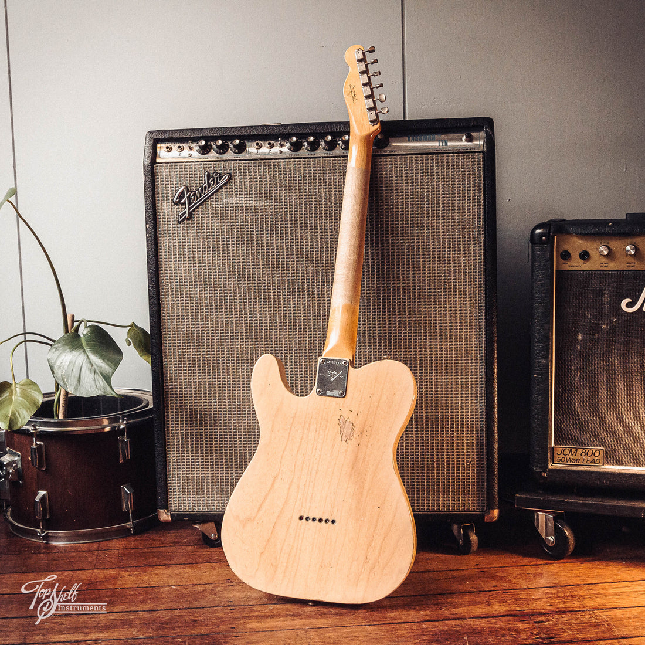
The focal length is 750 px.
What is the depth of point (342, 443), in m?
1.279
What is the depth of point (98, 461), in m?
1.512
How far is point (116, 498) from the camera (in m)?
1.537
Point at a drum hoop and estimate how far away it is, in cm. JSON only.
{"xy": [97, 419], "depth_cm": 150.7}
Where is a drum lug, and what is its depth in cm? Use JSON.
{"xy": [42, 511], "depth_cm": 150.7}
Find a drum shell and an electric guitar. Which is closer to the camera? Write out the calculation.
Drum shell: at (86, 472), depth ≈ 150.8 cm
Electric guitar: at (329, 436), depth ≈ 128.6 cm
Compare the depths: 128.6 < 150.8
Closer to the camera: electric guitar
